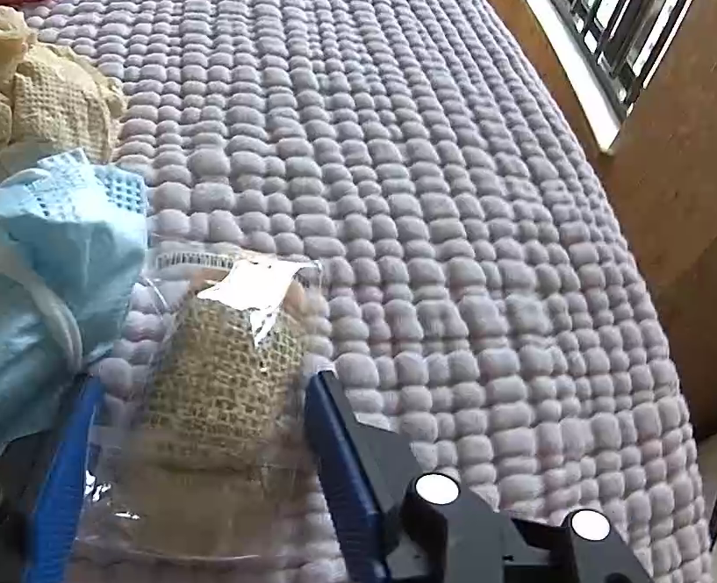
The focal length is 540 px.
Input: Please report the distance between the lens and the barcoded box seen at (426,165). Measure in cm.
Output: There isn't a barcoded box in this view.
Input: Work out which of the crumpled light-blue face mask and the surface at (675,213) is closer to the camera.
Output: The nearer one is the crumpled light-blue face mask.
Input: what is distance between the lilac quilted bedspread seen at (409,126) and the surface at (239,153)
Measure in cm.
Output: About 6.8 cm apart.
